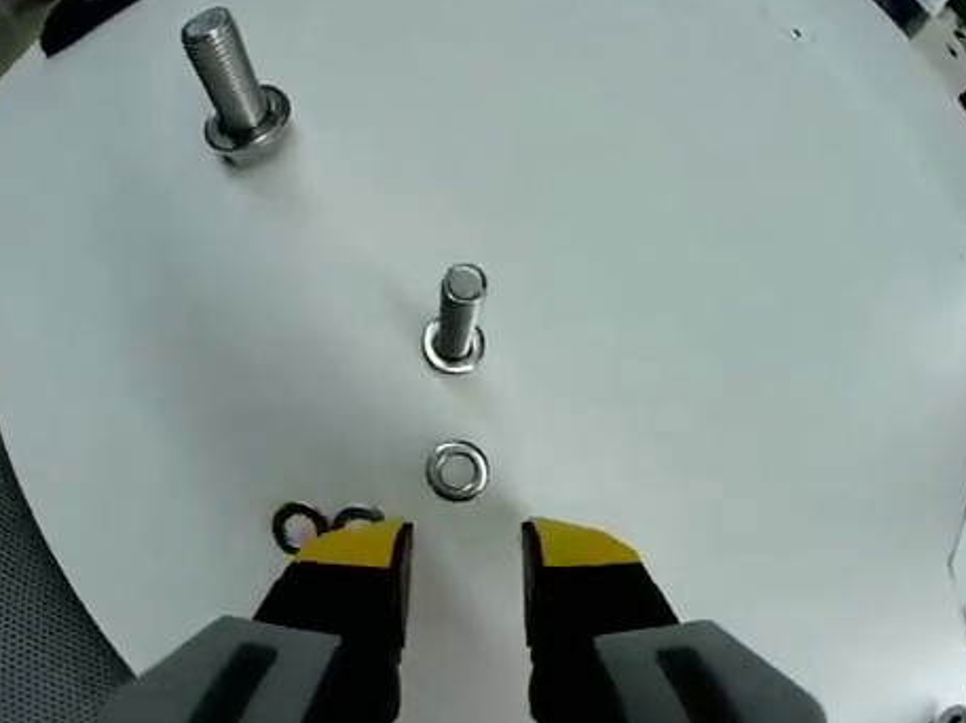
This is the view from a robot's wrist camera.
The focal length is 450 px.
Prompt: What's the small washer at 457,466's width? Tell me briefly.
Response: Close to 0.019 meters.

Prompt: Give the depth of the larger bolt at 252,113 relative to the camera. Tell me briefly.
Response: Approximately 0.144 meters.

Prompt: From the camera, how far is the small washer at 457,466? Tell me briefly.
Response: Roughly 0.135 meters.

Prompt: What is the direct line distance between the small washer at 457,466 and the larger bolt at 252,113? Tell me briefly.
Response: Estimated: 0.148 meters.

